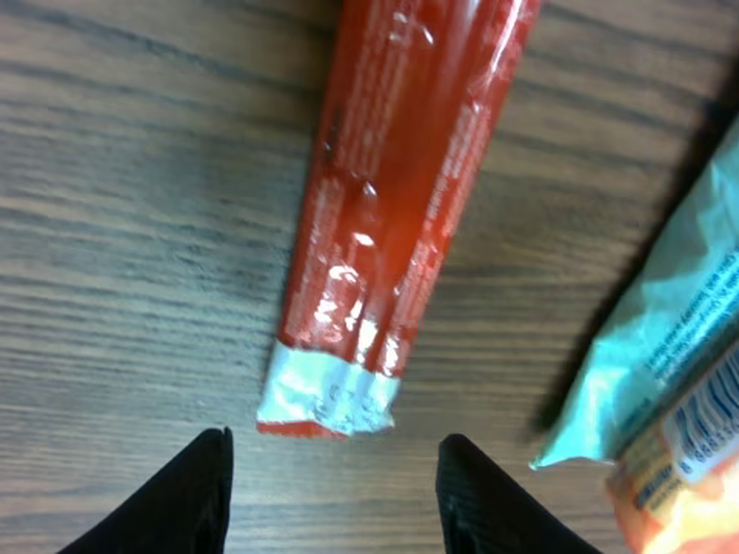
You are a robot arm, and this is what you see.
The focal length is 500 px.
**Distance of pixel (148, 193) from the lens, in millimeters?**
94 mm

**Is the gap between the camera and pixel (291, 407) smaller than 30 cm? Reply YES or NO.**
YES

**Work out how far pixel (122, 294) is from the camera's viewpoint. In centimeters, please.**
10.6 cm

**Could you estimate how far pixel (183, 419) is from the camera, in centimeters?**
12.9 cm

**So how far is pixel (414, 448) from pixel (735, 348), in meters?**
0.081 m

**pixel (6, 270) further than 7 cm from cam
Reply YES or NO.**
YES

